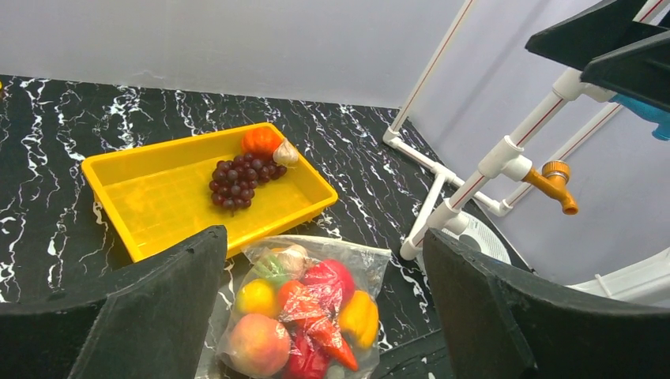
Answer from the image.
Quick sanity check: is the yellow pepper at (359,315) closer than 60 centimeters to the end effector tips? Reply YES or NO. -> YES
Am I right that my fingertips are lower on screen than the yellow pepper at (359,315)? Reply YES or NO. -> NO
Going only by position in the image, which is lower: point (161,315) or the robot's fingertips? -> point (161,315)
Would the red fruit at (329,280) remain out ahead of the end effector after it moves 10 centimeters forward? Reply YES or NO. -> YES
